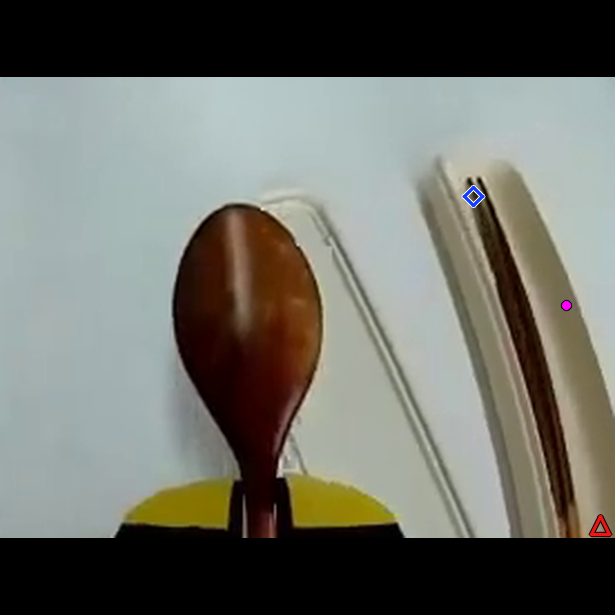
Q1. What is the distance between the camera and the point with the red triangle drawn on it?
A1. 158 millimetres

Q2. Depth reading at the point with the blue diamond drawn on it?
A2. 230 millimetres

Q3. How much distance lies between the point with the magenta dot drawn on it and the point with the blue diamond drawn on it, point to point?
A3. 75 millimetres

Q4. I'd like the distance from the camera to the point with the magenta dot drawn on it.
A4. 195 millimetres

